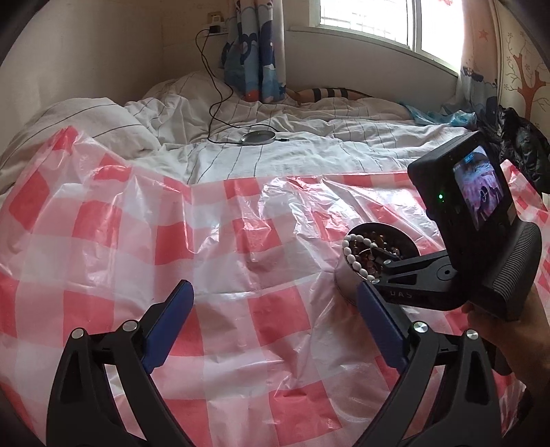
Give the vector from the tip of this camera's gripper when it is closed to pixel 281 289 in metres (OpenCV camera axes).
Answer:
(0.009, 0.035, 0.086)

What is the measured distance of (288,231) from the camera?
10.76 inches

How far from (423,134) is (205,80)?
852mm

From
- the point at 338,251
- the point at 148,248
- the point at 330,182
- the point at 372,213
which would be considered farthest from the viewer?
the point at 330,182

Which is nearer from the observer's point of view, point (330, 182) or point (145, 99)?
point (330, 182)

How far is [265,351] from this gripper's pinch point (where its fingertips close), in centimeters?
9.6

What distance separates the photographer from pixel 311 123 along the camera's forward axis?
0.670m

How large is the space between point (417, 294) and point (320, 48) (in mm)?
1102

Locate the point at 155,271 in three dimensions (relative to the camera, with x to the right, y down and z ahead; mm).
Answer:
(-139, 56, 220)

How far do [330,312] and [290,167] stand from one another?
0.303 m

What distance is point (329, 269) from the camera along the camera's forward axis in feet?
0.794

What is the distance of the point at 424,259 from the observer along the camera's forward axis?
0.480 ft

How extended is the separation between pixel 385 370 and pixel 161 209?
0.327 metres

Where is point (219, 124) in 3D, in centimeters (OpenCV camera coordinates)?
(-18.4, -33.9, 65.3)

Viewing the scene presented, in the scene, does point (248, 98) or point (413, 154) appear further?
point (248, 98)

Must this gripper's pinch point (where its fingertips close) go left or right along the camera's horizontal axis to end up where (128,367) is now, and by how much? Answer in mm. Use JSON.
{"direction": "left", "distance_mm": 47}

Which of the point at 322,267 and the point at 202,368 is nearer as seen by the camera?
the point at 202,368

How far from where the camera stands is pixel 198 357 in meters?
0.166

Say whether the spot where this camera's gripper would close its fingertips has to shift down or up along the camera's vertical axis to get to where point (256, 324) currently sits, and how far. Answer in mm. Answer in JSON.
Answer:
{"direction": "down", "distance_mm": 66}

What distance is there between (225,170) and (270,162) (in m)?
0.098

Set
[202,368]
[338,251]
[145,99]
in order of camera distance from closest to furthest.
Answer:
[202,368], [338,251], [145,99]

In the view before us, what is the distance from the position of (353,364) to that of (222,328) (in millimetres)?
133

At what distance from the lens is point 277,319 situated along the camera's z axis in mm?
196

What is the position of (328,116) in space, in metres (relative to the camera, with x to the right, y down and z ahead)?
(0.211, -0.408, 0.712)

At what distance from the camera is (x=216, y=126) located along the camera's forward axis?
651 mm

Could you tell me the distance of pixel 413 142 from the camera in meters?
0.584

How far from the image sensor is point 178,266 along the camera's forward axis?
221 mm
